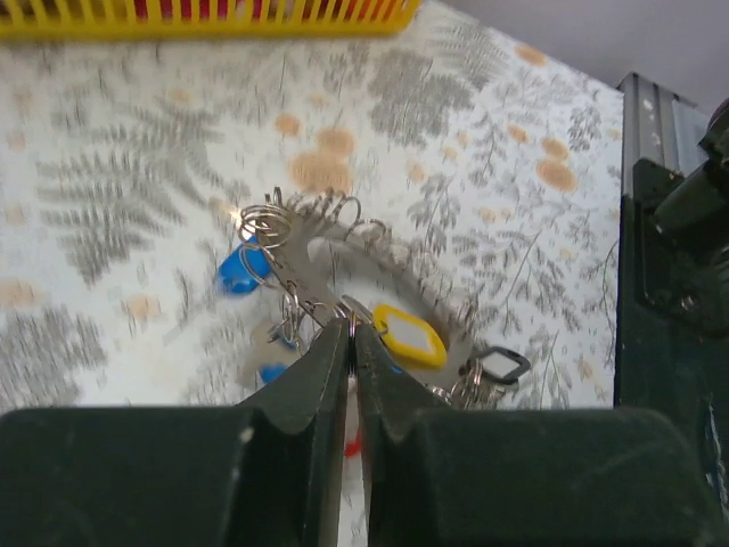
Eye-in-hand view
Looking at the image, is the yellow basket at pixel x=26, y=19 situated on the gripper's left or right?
Left
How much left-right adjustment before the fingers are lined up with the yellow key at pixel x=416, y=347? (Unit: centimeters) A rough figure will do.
Right: 3 centimeters
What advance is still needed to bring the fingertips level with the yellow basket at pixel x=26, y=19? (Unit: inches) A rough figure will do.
10 inches
